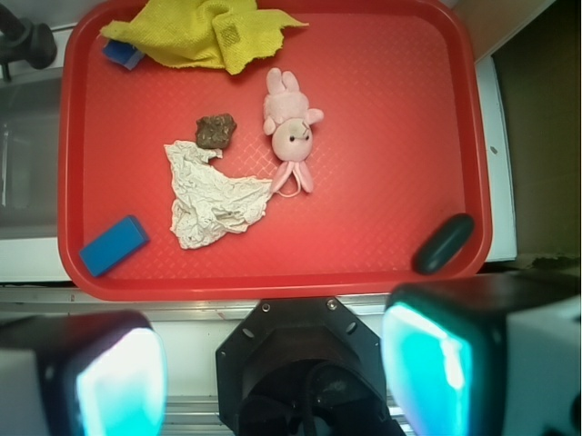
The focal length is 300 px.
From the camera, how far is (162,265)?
11.51 inches

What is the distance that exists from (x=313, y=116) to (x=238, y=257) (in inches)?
5.94

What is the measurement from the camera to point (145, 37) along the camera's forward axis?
265 millimetres

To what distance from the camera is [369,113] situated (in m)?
0.304

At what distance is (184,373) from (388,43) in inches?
15.78

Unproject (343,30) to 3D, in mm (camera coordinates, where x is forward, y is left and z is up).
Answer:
(308, -71, 204)

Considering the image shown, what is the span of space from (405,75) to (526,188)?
6.81 inches

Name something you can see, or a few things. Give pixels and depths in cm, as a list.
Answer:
- pink plush bunny (291, 127): 26.3 cm
- yellow cloth (205, 31): 27.4 cm
- tray (274, 289): 27.7 cm
- plastic pickle (443, 243): 28.0 cm
- blue block (114, 246): 28.3 cm

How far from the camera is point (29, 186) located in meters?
0.300

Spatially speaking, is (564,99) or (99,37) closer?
(564,99)

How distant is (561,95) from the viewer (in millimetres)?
243

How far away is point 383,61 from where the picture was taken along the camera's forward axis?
30.7cm

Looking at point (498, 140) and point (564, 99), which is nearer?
point (564, 99)

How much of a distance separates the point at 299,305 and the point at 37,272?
27.2 cm

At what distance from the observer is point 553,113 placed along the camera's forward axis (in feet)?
0.837

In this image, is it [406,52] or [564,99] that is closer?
[564,99]

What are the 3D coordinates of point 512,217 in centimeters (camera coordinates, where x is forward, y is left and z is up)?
(30.4, -25.2, 0.5)

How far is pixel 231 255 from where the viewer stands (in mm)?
294
